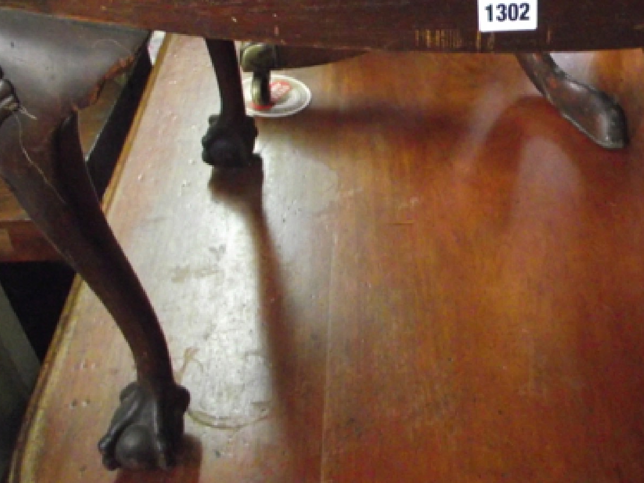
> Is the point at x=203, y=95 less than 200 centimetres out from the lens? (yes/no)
Yes
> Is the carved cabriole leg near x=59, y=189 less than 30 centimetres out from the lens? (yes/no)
No
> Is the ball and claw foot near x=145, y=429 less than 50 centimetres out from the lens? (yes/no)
No
